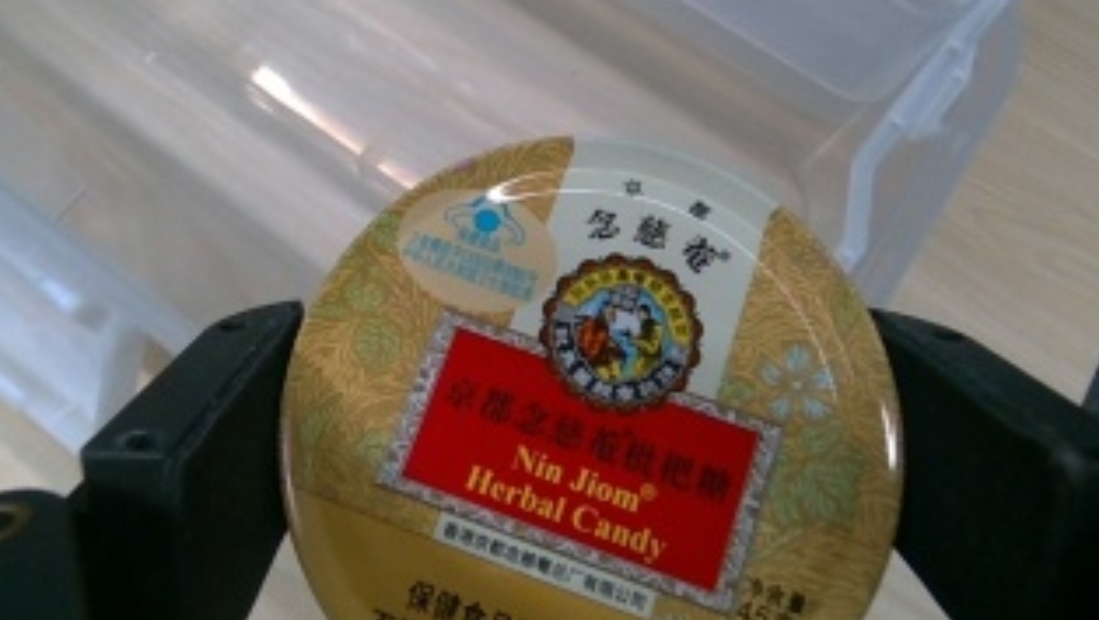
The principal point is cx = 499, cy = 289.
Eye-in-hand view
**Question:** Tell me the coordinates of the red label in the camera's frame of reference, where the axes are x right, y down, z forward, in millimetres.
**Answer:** 12, 18, 71

